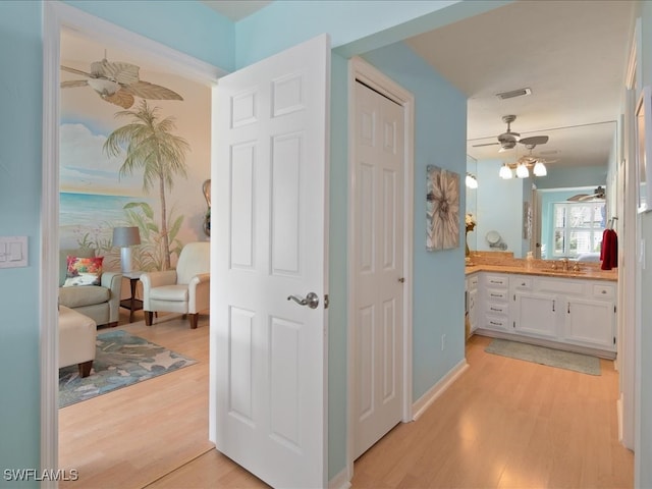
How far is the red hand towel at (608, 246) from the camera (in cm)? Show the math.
Opposite edges: (609, 228), (608, 270)
Actual size ≈ 37.4 cm
Size in pixels = √((609 − 608)² + (270 − 228)²) = 42 px
Focal length ≈ 370 px
Distance = focal length × actual size / size in pixels = 370 × 37.4 / 42 = 329.5 cm
